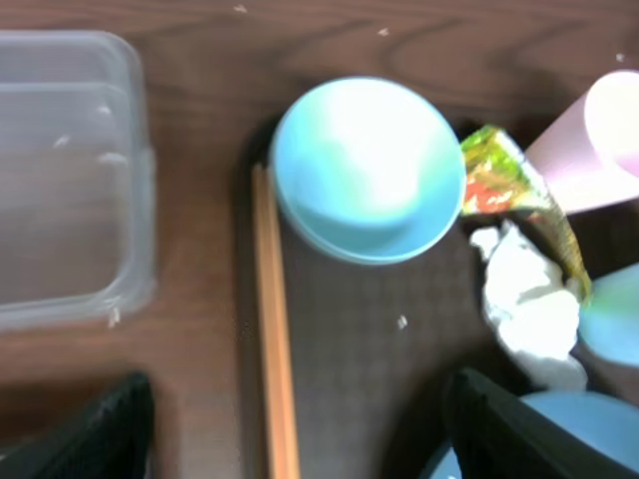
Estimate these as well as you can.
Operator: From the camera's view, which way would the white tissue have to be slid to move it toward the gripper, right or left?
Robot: Left
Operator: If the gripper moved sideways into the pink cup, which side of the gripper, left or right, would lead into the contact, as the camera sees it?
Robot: Right
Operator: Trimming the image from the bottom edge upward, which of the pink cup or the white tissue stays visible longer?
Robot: The pink cup
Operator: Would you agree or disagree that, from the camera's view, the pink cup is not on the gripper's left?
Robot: Agree
